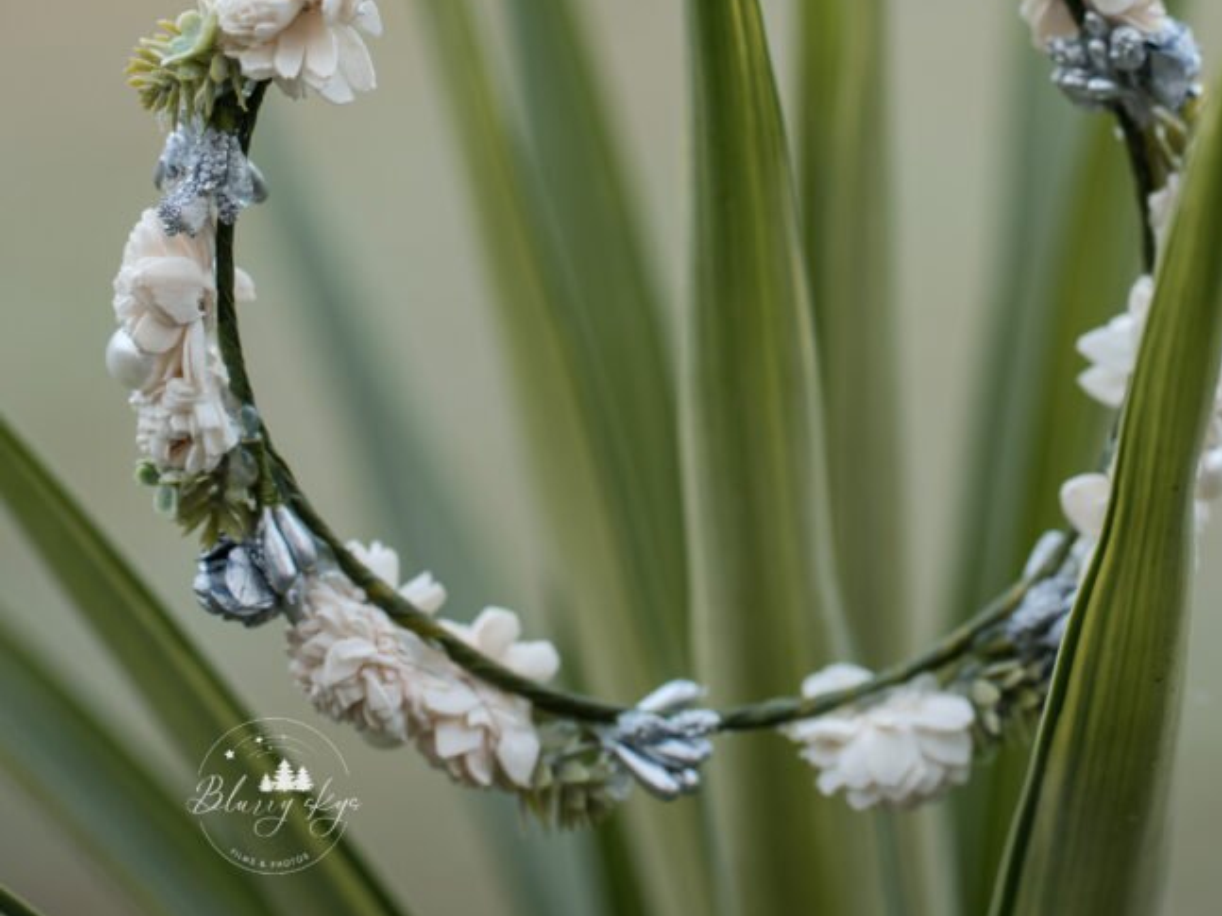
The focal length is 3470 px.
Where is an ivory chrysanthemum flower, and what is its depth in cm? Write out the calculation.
Position in the image: (361, 648)
Edges: (350, 544), (373, 741)
Size in pixels = √((373 - 350)² + (741 - 544)²) = 198 px
Physical size ≈ 3.5 cm
Depth = focal length · physical size / size in pixels = 3470 · 3.5 / 198 = 61.3 cm
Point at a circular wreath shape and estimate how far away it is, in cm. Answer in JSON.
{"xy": [325, 55], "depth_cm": 59.1}
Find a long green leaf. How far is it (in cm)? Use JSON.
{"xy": [1083, 240], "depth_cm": 73.0}
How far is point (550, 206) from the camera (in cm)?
74.5
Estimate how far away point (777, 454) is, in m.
0.644
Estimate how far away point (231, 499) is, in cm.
60.6
